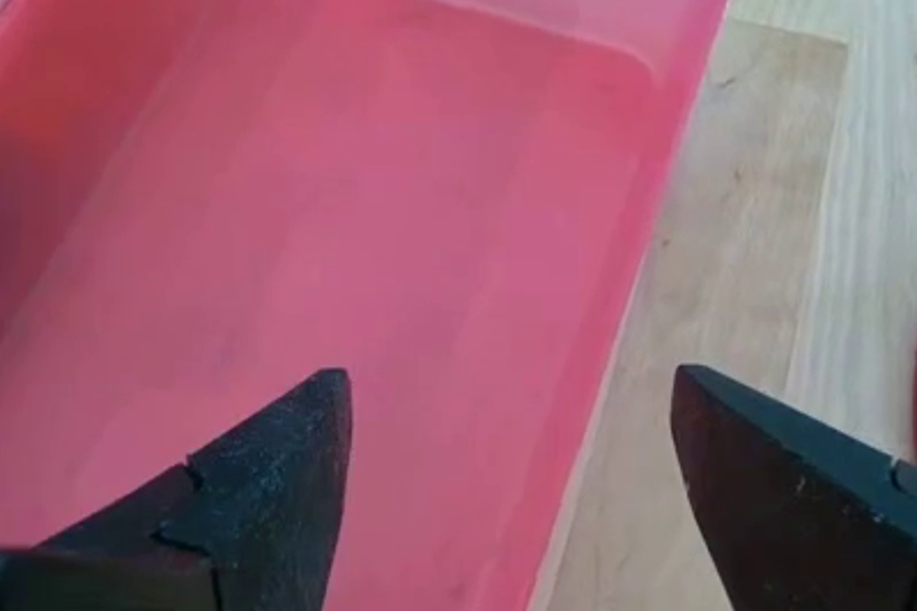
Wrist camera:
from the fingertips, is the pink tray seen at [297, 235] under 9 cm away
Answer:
nope
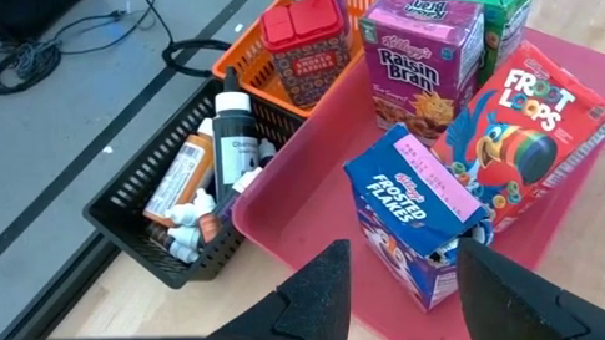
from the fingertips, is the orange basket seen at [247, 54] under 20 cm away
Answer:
nope
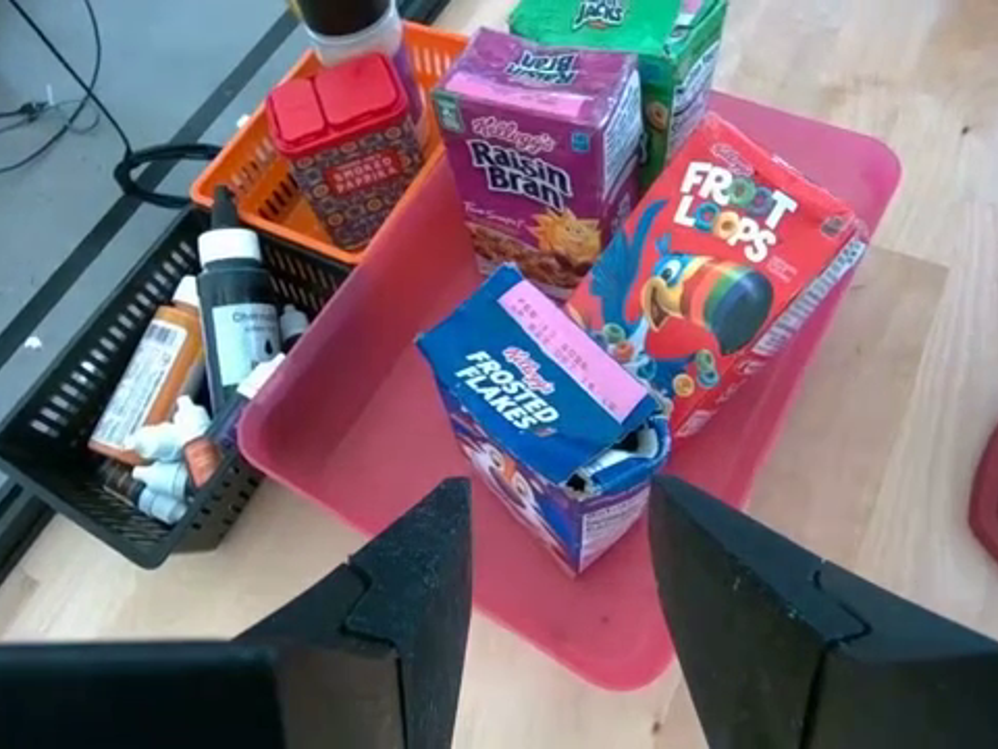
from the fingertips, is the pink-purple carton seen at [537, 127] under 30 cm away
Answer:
yep
